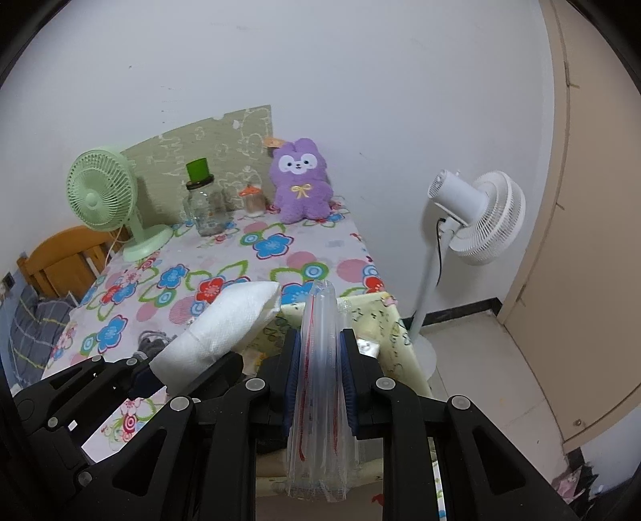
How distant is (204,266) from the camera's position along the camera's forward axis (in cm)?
46.6

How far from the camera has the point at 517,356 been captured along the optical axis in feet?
3.021

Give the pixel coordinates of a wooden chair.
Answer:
(60, 260)

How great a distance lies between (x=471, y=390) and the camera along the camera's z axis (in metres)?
0.858

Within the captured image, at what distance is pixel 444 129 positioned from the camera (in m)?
0.578

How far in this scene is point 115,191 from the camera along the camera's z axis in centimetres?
38.6

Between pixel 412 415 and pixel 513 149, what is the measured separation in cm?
99.6

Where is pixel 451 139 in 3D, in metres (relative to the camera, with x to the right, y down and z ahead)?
(0.409, -0.416, 0.597)

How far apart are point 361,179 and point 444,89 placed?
0.397 meters

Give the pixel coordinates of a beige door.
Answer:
(593, 241)

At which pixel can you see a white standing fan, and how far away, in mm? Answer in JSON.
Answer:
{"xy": [476, 216], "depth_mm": 545}

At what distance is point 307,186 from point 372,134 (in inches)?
10.13

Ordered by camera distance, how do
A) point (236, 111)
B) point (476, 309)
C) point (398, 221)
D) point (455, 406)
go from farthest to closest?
point (476, 309), point (398, 221), point (236, 111), point (455, 406)

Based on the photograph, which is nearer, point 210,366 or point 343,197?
point 210,366

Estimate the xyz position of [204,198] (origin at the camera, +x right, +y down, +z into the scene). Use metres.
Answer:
(-0.266, -0.176, 0.513)

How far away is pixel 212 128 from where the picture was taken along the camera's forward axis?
1.738 feet

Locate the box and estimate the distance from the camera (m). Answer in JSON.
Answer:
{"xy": [377, 316], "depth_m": 0.233}

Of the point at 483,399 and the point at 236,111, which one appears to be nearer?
the point at 236,111

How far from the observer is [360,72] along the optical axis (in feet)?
1.561

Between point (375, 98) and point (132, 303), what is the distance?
75.8cm

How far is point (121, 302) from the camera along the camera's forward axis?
0.401m
